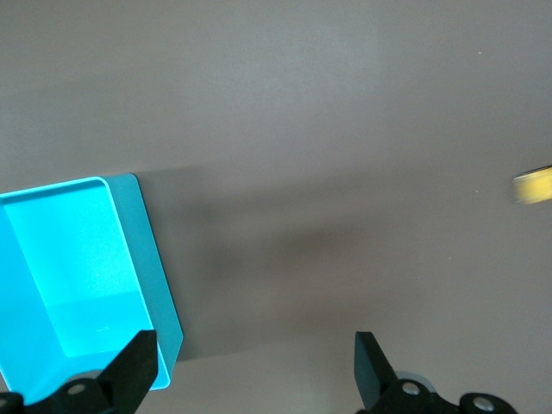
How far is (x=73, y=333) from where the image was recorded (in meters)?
0.58

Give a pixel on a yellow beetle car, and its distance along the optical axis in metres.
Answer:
(535, 185), 0.511 metres

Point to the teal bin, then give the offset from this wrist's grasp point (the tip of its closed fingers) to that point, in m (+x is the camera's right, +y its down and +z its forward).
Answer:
[78, 259], offset (-0.323, 0.018, 0.386)

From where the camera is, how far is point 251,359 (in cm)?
59.5

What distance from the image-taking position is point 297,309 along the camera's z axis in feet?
1.87

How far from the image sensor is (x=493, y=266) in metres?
0.55

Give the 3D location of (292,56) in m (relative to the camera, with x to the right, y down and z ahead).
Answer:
(0.020, -0.219, 0.473)

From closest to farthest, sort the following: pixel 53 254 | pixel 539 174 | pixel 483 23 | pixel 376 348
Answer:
pixel 376 348 → pixel 483 23 → pixel 539 174 → pixel 53 254

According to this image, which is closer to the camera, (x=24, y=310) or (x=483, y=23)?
(x=483, y=23)

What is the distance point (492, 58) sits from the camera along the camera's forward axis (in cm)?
46.9

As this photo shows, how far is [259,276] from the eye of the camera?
1.823 ft

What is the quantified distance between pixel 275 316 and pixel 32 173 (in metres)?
0.45

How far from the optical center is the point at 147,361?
0.14 metres

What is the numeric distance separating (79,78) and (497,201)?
65.9cm

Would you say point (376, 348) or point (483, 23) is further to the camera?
point (483, 23)

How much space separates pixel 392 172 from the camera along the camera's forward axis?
0.51 m

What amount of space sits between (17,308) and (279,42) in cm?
57.1

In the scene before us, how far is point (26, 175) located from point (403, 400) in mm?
617

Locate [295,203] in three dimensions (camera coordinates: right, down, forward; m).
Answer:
(0.026, -0.012, 0.525)
